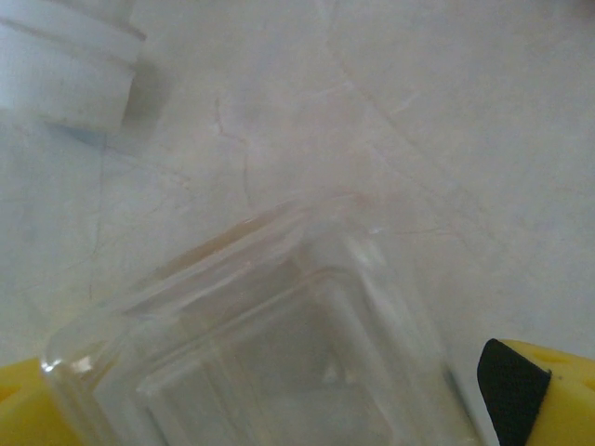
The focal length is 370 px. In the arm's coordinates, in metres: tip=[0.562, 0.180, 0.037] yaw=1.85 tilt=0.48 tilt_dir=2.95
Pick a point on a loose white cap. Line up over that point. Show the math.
Loose white cap: pixel (65, 65)
Spot straight below the gripper: (286, 340)
Offset right in the image ≈ -0.047 m
Offset up in the image ≈ 0.068 m
Image right, in the arm's axes = (cos(yaw), sin(yaw)) = (cos(1.85), sin(1.85)) = (-0.276, 0.961)
Image up, in the arm's axes = (-sin(yaw), cos(yaw)) = (-0.961, -0.276)
Move = offset right · image right + offset up · image up = -0.047 · (-0.276, 0.961) + 0.068 · (-0.961, -0.276) = (-0.052, -0.064) m
Target = tip + move = (0.562, 0.180) + (-0.052, -0.064) = (0.510, 0.116) m
Length of the move = √((-0.052)² + (-0.064)²) = 0.082 m
Lined up before the move (within 0.02 m)? 0.082 ≥ 0.02, so no
